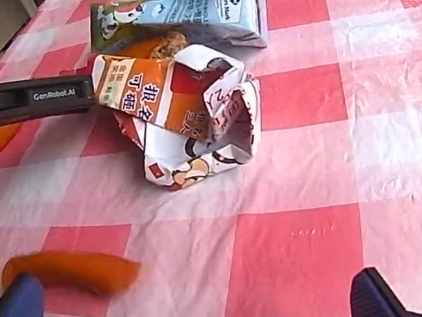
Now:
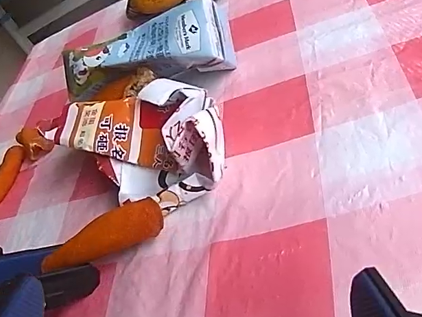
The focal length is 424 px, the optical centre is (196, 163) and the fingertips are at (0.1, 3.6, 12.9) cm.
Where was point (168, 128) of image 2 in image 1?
[209, 94]
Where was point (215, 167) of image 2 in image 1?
[255, 140]
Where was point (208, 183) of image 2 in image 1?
[243, 155]
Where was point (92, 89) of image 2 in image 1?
[117, 46]
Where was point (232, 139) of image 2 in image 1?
[265, 115]
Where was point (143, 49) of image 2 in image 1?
[179, 13]
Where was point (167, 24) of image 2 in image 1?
out of view
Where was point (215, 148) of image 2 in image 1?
[255, 121]
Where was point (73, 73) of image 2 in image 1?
[101, 27]
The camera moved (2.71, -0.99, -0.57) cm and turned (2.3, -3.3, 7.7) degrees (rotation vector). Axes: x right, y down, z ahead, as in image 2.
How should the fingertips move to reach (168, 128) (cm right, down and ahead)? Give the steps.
In image 1: (209, 94)
Lens distortion: small
Corrected for the turn = (209, 94) rotated by (-2.3, 3.3, -7.7) degrees = (225, 108)
Disparity in x = 225 - 168 = 57 px
Pixels from centre = 225 - 196 = 29 px
Depth = (focal length · move right - pixels from centre · move ahead) / disparity = (424 · 2.71 - 29 · (-0.57)) / 57 = (1149.04 - (-16.53)) / 57 = 1165.57 / 57 = 20.4 cm
Right of the camera = (x - centre x) · depth / focal length = (168 - 196) · 20.4 / 424 = -1.3 cm
Down from the camera = (y - centre y) · depth / focal length = (128 - 163) · 20.4 / 424 = -1.7 cm
From the fingertips = (right, down, depth) - fingertips = (-1.3, -1.7, 20.4) - (0.1, 3.6, 12.9) = (-1.4, -5.3, 7.5) cm
Between the fingers? no
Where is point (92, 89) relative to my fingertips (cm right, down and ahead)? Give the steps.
In image 1: (117, 46)
Lens distortion: small
Corrected for the turn = (117, 46) rotated by (-2.3, 3.3, -7.7) degrees = (129, 75)
Disparity in x = 129 - 92 = 37 px
Pixels from centre = 129 - 196 = -67 px
Depth = (focal length · move right - pixels from centre · move ahead) / disparity = (424 · 2.71 - (-67) · (-0.57)) / 37 = (1149.04 - 38.19) / 37 = 1110.85 / 37 = 30.0 cm
Right of the camera ≈ -7.6 cm
Down from the camera ≈ -5.5 cm
From the fingertips = (right, down, depth) - fingertips = (-7.6, -5.5, 30.0) - (0.1, 3.6, 12.9) = (-7.7, -9.1, 17.1) cm
Between the fingers? no
